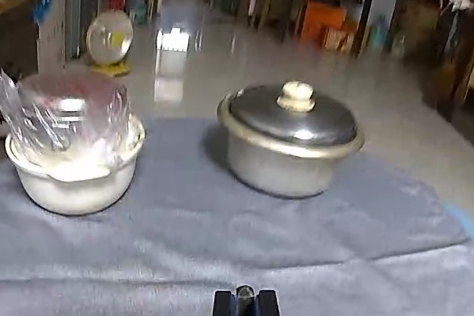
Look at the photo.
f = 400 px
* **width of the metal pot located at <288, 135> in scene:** 0.195 m
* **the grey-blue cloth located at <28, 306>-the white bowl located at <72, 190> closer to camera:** the grey-blue cloth
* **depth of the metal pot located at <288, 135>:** 0.523 m
